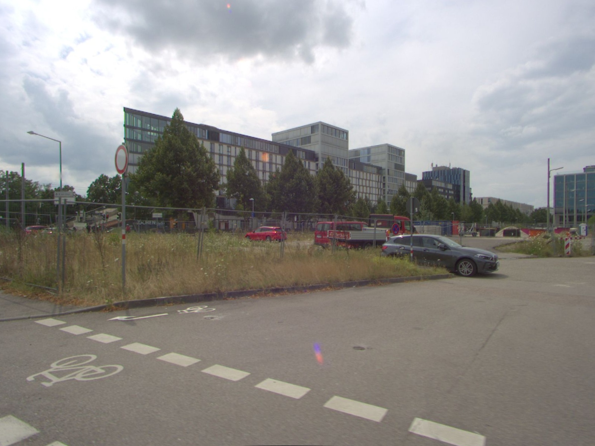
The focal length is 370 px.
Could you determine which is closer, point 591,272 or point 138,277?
point 138,277

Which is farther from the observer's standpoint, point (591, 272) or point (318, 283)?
point (591, 272)

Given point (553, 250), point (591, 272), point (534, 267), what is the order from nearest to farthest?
point (591, 272) < point (534, 267) < point (553, 250)

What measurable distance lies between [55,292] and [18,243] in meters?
2.64

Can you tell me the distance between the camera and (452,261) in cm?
1344

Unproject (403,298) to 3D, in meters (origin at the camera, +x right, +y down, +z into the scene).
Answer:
(2.52, 1.72, 8.74)

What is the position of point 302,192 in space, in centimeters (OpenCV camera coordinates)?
(68, -444, 5509)

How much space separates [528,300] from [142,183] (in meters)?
40.0

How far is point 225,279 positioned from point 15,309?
13.4 ft

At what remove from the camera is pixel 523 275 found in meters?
13.5

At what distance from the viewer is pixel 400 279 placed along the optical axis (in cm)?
1134

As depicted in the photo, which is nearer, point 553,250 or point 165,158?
point 553,250

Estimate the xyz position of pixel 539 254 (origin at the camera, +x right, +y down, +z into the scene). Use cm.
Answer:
(1585, 199, 2444)

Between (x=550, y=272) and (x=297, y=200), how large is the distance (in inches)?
1634

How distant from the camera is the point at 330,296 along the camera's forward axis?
8.72m

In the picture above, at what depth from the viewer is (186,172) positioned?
39.2m

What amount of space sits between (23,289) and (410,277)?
10.2 m

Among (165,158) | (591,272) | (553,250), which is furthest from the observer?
(165,158)

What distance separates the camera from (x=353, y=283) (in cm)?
1019

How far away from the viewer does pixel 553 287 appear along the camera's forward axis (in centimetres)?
1098

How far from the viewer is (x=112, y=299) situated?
6668 mm

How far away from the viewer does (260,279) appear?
29.0 ft

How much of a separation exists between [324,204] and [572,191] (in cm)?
4269
